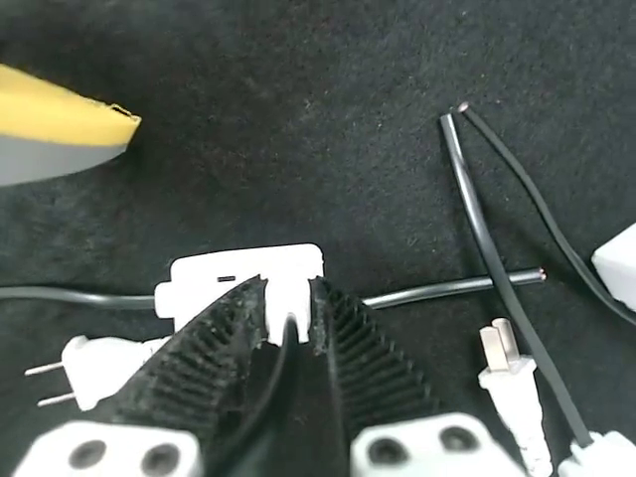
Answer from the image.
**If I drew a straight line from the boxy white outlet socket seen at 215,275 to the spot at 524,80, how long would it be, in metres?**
0.122 m.

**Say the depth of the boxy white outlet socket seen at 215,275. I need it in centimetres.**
14.7 cm.

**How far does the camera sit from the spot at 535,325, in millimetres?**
166 mm.

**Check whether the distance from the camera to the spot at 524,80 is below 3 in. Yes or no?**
No.

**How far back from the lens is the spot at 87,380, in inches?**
6.1 in.

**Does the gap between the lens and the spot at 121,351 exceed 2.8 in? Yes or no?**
Yes.

